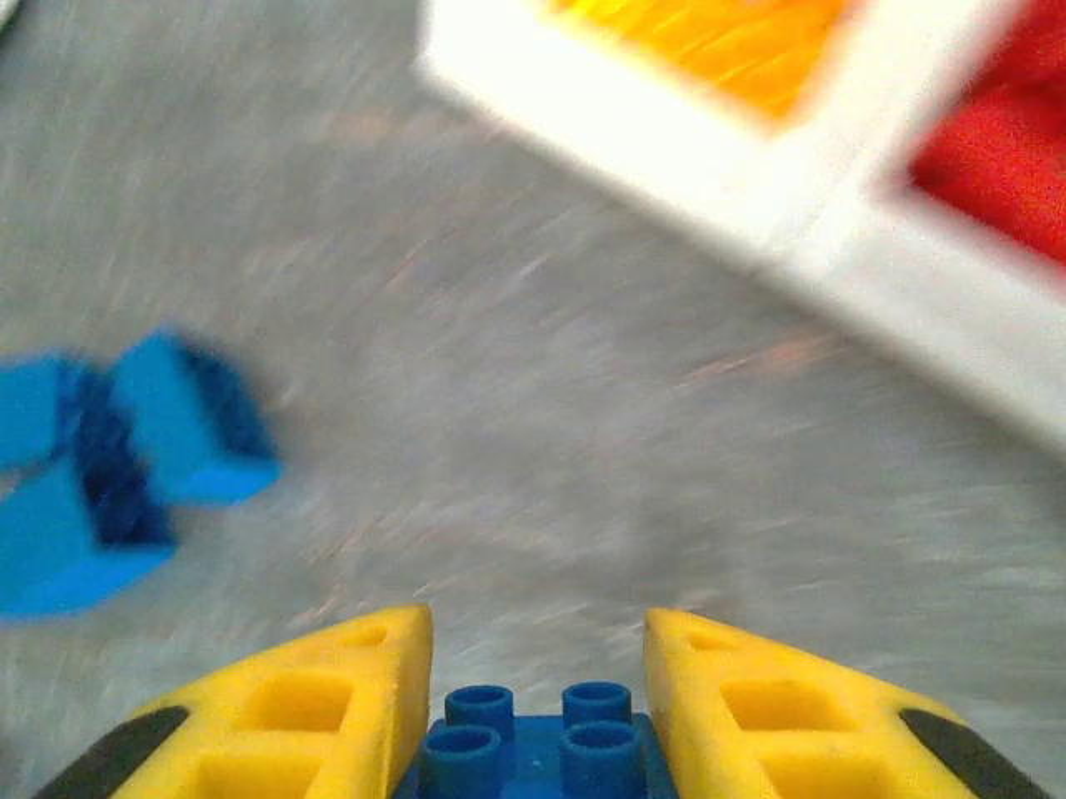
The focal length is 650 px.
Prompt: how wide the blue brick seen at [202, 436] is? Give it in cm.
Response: About 3.7 cm across.

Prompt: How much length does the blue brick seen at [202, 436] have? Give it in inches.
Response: 2.2 in end to end.

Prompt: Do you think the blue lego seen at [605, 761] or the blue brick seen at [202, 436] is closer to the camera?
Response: That's the blue lego.

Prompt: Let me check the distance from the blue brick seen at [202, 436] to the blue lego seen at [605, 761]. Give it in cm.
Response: About 15.4 cm.

